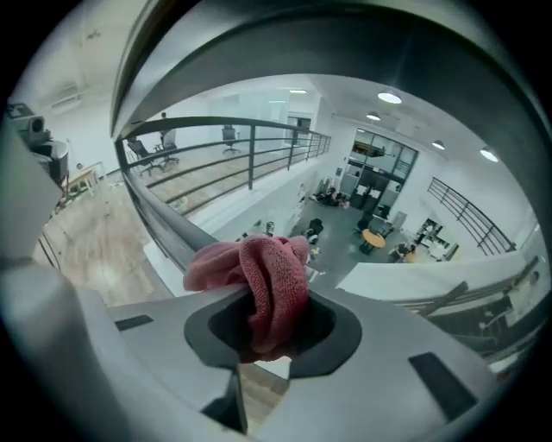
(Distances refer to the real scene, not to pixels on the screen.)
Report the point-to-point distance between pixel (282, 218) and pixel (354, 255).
3.55 m.
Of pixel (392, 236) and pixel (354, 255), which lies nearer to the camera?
Pixel (354, 255).
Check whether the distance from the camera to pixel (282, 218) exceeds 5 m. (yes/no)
No.
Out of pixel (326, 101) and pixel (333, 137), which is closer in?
Pixel (326, 101).
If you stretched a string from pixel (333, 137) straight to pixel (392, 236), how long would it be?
6.33 m.
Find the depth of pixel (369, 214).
5.33 m.
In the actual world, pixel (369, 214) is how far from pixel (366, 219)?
0.31 m.
